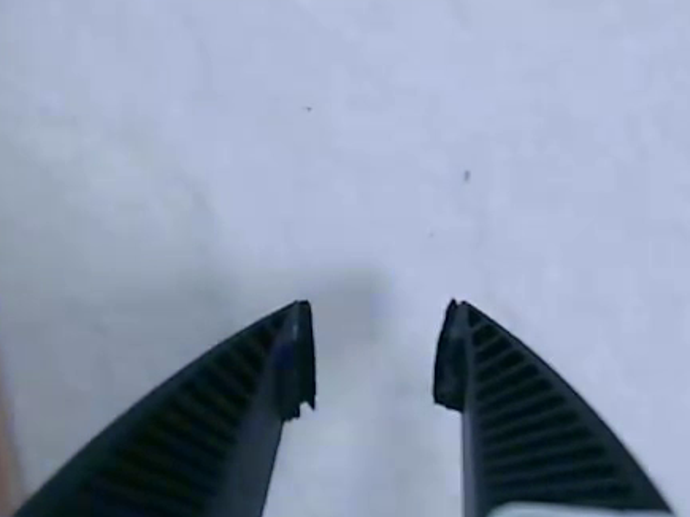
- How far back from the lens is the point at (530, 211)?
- 0.138 metres
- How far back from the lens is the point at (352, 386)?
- 0.142 metres
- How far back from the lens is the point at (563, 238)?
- 0.139 metres
